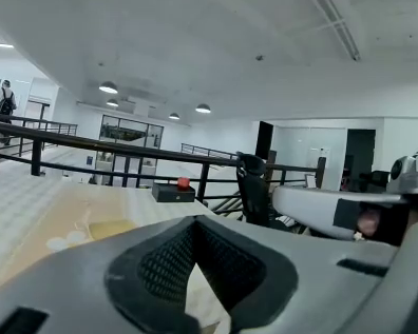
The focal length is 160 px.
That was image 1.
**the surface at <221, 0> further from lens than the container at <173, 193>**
Yes.

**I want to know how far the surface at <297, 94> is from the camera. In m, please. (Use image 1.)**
The surface at <297, 94> has a depth from the camera of 3.71 metres.

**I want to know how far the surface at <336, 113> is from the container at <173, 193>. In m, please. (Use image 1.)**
Between the surface at <336, 113> and the container at <173, 193>, the distance is 4.02 metres.

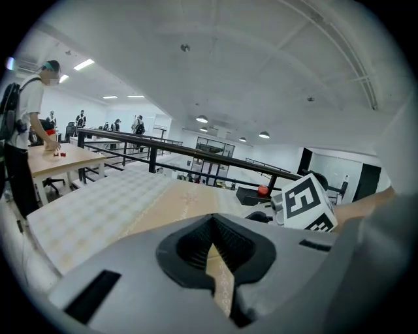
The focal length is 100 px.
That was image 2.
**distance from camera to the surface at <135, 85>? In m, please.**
The distance from the camera to the surface at <135, 85> is 1.72 metres.

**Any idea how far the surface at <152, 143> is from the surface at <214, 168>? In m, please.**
The Euclidean distance from the surface at <152, 143> to the surface at <214, 168> measures 7.32 metres.

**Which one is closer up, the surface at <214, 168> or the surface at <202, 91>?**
Looking at the surface at <214, 168> and the surface at <202, 91>, what sits nearer the lens is the surface at <202, 91>.

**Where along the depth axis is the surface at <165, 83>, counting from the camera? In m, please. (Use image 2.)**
In camera coordinates, the surface at <165, 83> has a depth of 2.60 metres.

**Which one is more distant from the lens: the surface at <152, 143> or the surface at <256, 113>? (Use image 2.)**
Of the surface at <152, 143> and the surface at <256, 113>, the one farther from the camera is the surface at <256, 113>.

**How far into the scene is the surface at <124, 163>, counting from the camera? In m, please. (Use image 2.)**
Along the camera's viewing axis, the surface at <124, 163> is 2.26 metres out.

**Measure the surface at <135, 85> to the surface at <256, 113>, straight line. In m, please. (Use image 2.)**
The distance separating the surface at <135, 85> and the surface at <256, 113> is roughly 5.02 metres.

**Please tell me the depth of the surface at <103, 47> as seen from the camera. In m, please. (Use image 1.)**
The surface at <103, 47> appears at a camera distance of 3.17 metres.

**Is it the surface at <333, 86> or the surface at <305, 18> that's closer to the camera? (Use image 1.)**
The surface at <333, 86> and the surface at <305, 18> differ in depth, and the closer of them is the surface at <305, 18>.

